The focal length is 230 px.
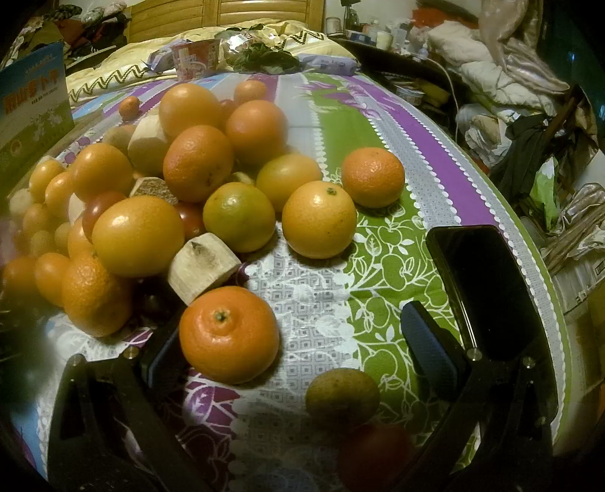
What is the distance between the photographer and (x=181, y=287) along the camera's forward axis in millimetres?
81

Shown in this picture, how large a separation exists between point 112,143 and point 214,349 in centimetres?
13.7

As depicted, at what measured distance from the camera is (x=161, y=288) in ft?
0.30

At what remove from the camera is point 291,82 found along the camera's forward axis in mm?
338

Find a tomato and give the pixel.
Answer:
[374,454]

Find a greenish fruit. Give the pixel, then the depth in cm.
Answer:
(342, 393), 6.7 cm

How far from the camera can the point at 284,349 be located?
93 millimetres

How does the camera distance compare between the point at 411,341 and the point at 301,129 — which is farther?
the point at 301,129

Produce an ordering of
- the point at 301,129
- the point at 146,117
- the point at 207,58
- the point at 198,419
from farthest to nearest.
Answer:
the point at 207,58 > the point at 301,129 > the point at 146,117 > the point at 198,419

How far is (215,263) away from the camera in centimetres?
8.8

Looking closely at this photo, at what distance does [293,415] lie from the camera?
0.238ft

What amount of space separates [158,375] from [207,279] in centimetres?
4.2

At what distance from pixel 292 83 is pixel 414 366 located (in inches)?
16.24

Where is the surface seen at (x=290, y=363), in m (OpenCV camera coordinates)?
(-0.003, 0.052, 0.088)

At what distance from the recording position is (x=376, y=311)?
105 mm

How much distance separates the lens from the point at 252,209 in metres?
0.11

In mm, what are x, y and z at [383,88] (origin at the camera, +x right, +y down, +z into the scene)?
(176, -316, 386)

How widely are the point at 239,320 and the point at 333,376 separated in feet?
0.13

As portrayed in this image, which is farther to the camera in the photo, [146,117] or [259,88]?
[259,88]
